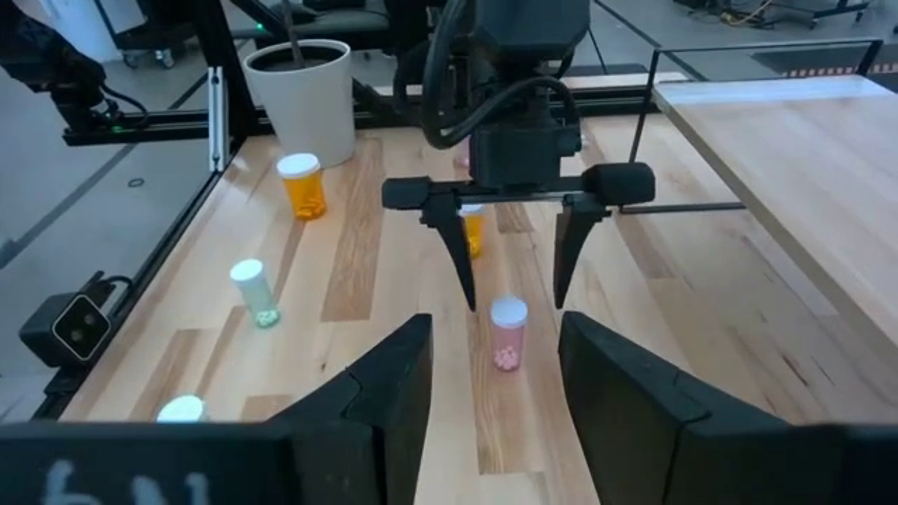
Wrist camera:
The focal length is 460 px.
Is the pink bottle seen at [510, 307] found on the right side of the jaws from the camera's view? yes
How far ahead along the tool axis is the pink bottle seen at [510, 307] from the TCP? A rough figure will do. 20 centimetres
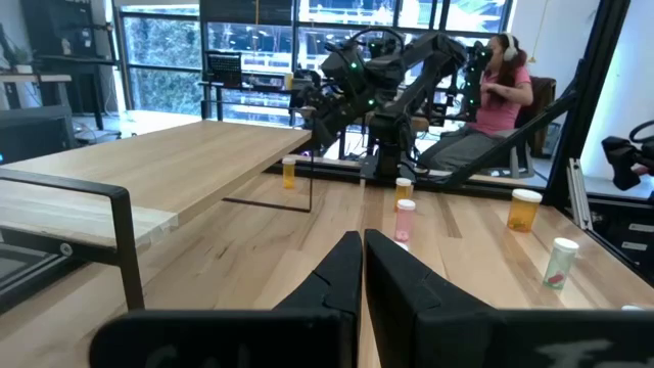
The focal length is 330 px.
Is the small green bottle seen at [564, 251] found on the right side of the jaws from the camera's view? yes
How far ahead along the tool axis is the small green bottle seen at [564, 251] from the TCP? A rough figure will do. 27 centimetres
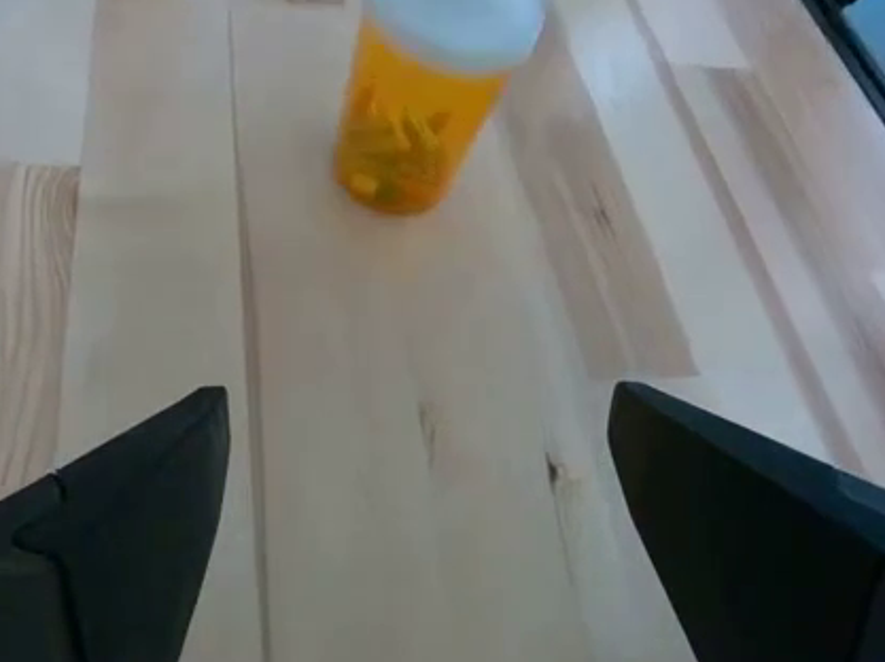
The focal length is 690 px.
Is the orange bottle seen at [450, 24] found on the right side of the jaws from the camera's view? yes
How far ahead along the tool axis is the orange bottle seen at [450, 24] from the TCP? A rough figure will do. 7 centimetres
